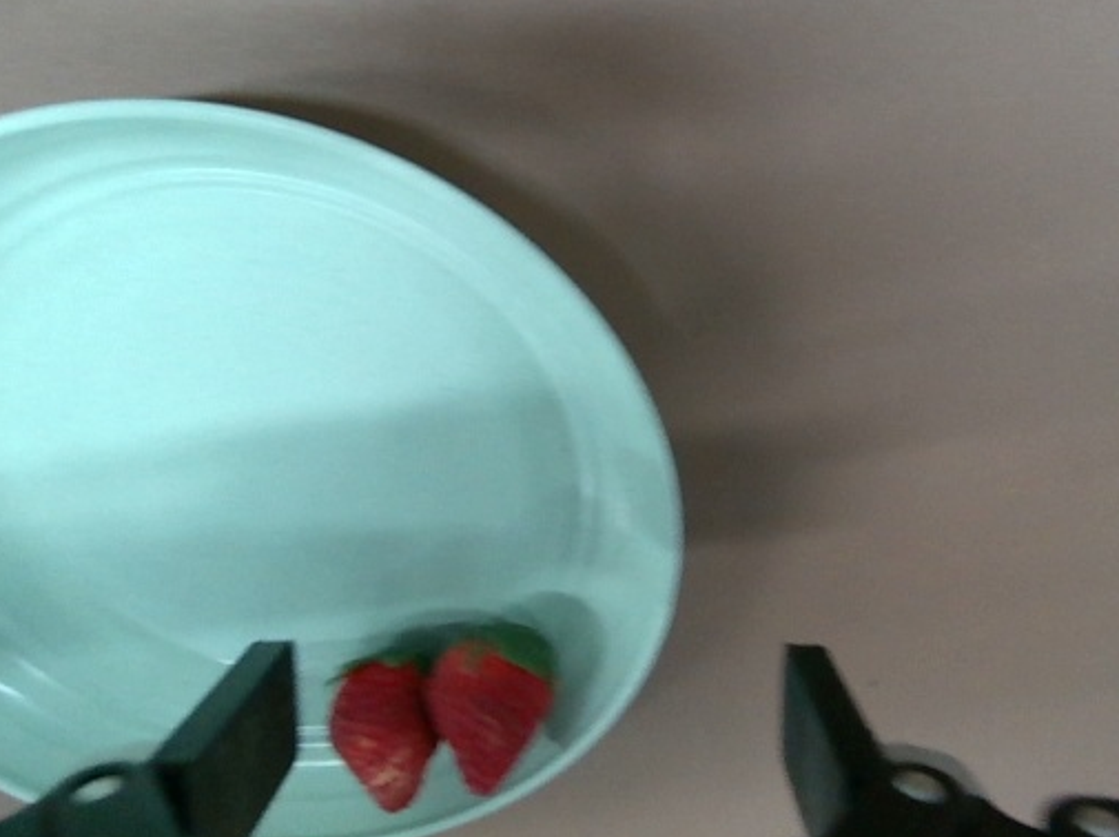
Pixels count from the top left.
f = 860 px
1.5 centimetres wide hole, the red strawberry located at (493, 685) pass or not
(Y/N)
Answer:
N
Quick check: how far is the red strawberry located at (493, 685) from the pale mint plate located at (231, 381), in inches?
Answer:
It's about 3.7 inches.
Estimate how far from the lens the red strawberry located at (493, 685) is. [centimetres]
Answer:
Maybe 20.3 centimetres.
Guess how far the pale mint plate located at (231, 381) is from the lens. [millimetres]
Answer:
Roughly 195 millimetres from the viewpoint.
